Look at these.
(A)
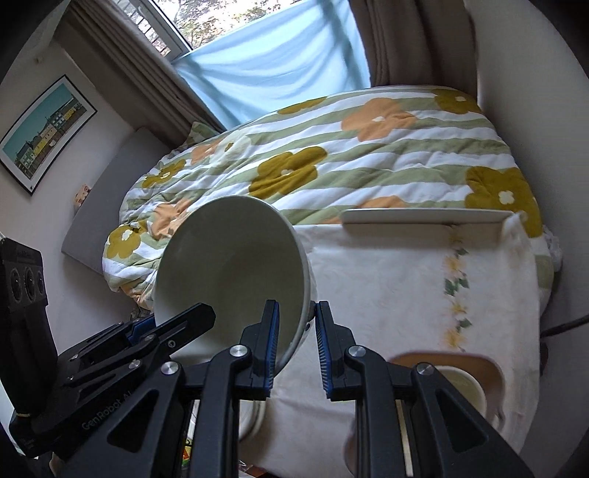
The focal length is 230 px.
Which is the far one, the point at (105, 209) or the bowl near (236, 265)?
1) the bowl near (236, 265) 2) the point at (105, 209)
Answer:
2
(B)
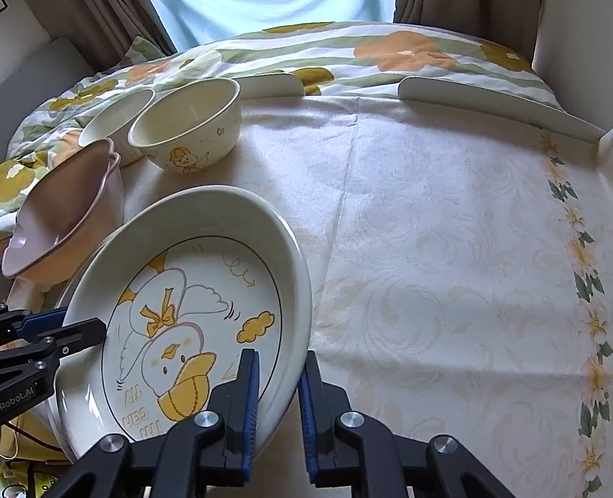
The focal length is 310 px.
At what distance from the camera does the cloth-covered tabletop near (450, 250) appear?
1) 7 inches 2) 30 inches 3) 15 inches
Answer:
1
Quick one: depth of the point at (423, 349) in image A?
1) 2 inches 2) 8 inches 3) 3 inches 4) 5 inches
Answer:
2
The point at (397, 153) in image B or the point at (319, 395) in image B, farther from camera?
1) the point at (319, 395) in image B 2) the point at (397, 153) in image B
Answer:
2
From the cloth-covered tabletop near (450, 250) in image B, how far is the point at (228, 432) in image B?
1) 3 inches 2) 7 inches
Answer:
2
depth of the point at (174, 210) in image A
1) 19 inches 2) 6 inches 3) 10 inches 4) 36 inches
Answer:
4
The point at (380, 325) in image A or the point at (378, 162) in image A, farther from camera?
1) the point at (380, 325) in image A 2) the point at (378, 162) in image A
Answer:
2
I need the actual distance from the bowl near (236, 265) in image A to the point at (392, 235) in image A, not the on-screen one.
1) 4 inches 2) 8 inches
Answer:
2
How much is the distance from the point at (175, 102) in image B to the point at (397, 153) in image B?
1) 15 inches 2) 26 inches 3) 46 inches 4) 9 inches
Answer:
4
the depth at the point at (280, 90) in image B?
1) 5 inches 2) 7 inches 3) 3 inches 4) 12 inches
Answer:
4
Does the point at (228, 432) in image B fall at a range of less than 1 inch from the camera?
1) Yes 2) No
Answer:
2
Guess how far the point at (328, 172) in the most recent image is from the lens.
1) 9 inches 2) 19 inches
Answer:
1
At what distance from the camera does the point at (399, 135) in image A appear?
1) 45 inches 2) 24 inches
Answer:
2
